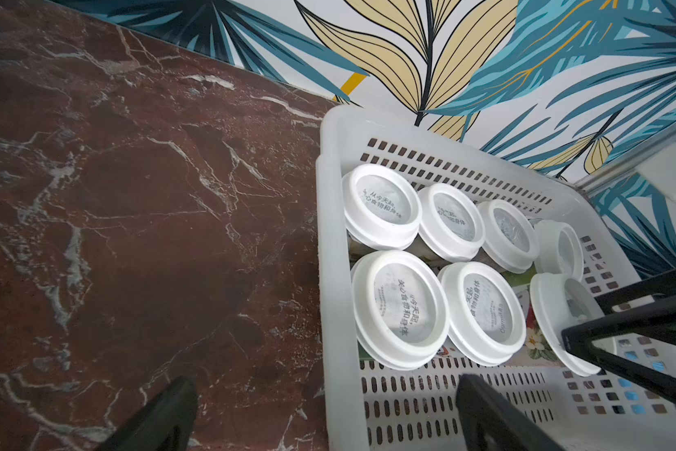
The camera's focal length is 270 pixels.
With respect to the fingers, the yogurt jar at 401,311 is located on the right.
To bring the tool in line with the white perforated plastic basket at 393,421, nudge it right.
From the lens, the white perforated plastic basket at 393,421 is about 21.5 centimeters away.
In the gripper's frame, the white perforated plastic basket at 393,421 sits relative to its pointing line, up or down, at 13.4 centimeters down.
